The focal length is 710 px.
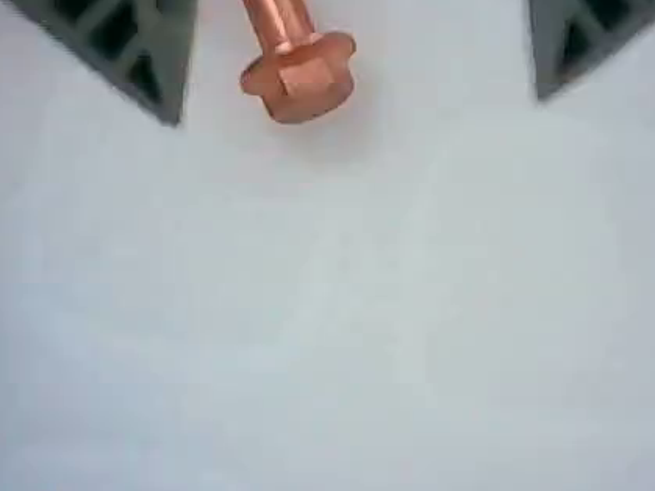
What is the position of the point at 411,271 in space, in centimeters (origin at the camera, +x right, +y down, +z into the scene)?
(3.1, 0.9, 26.3)

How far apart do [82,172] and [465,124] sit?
136 mm

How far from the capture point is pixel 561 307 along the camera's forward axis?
0.890 feet

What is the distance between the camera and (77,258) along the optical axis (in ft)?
0.820

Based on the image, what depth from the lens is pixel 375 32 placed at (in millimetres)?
244

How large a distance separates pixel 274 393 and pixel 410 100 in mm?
118

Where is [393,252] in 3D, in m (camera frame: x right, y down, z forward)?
(0.024, 0.003, 0.261)

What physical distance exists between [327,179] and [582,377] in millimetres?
122

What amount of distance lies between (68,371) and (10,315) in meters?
0.029

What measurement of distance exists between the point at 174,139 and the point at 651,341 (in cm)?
19.0

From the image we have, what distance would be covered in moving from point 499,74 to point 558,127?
0.029 meters

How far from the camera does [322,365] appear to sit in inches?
10.51

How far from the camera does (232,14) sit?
237 millimetres

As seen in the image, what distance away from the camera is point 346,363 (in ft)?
0.879

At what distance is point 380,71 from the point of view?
9.74 inches

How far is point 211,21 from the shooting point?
0.778 feet

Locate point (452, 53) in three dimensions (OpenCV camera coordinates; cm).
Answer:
(4.3, -6.6, 24.9)

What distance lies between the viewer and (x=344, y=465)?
275mm
